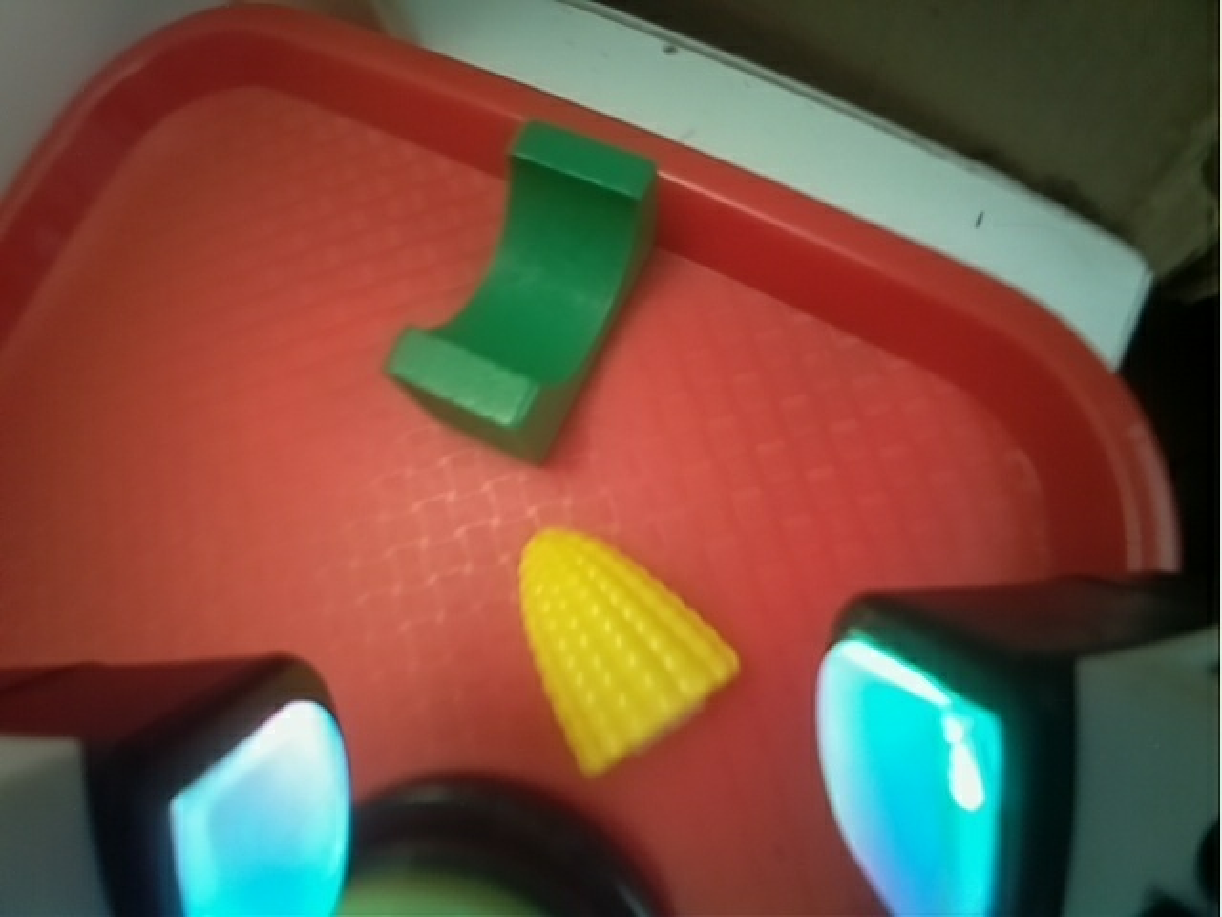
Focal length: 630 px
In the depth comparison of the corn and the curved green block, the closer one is the corn.
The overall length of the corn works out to 43 mm.
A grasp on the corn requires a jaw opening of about 28 mm.
